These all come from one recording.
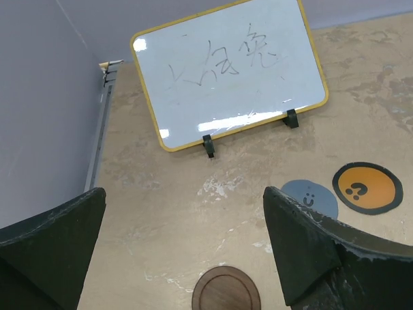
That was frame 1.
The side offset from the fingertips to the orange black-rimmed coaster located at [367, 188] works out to 26 centimeters to the right.
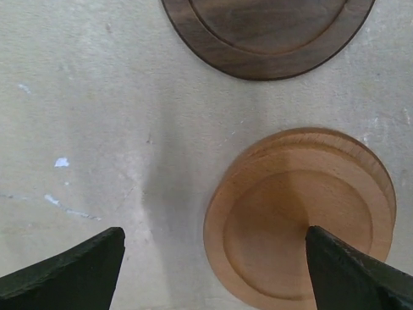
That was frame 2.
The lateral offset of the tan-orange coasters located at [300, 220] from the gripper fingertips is 4 centimeters to the right.
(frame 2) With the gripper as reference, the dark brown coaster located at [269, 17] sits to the right.
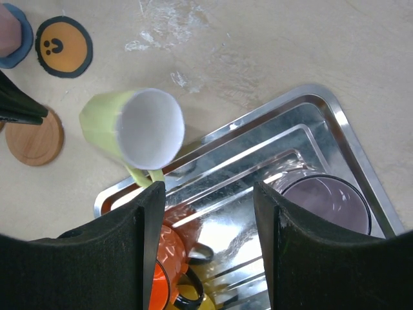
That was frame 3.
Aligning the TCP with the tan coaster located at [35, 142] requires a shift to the left.
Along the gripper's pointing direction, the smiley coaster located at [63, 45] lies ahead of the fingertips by 26 centimeters.
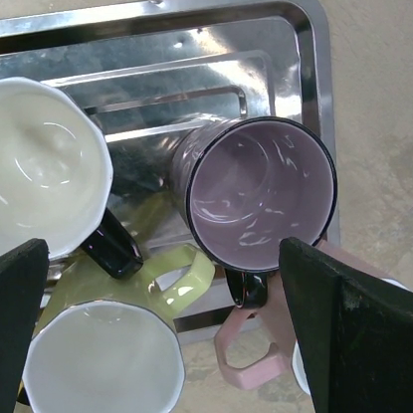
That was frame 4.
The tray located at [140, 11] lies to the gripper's left.
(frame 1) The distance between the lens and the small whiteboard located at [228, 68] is 45 centimeters.
